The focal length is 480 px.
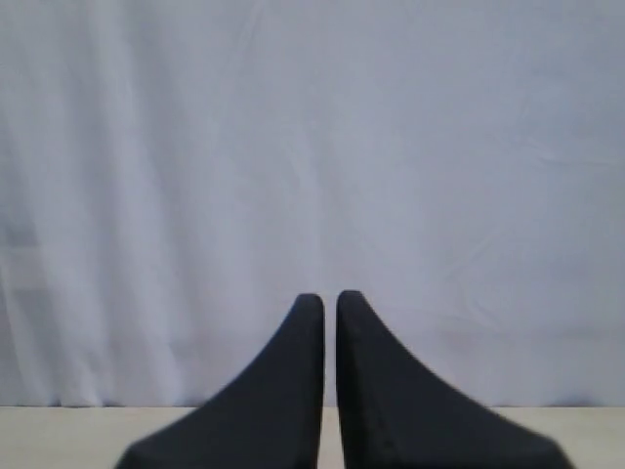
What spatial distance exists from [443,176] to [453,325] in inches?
8.80

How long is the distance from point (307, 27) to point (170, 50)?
0.624ft

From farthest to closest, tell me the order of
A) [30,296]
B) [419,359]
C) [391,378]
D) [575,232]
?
1. [30,296]
2. [419,359]
3. [575,232]
4. [391,378]

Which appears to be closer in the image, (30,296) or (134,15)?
(134,15)

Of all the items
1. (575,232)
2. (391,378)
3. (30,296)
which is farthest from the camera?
(30,296)

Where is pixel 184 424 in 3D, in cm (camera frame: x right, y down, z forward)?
(-1.6, 2.7, 6.3)

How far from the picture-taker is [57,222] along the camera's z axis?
2.473 ft

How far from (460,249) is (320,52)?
0.331m

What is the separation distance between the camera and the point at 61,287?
2.580 ft

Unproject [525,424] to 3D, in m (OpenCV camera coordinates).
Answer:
(0.300, 0.293, 0.679)

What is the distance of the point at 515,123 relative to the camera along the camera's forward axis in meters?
0.626

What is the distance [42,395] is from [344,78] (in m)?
0.744

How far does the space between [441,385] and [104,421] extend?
2.816 ft

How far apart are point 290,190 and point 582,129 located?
1.271 feet

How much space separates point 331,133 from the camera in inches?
25.97

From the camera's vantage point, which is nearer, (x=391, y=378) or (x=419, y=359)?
(x=391, y=378)

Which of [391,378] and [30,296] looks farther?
[30,296]

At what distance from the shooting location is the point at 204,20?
64.7cm

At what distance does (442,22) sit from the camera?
61.2cm

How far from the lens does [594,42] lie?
23.37 inches

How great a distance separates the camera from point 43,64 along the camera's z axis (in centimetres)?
69.1

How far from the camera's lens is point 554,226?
2.133 feet

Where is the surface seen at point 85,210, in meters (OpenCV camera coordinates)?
(-0.345, -0.006, 0.742)
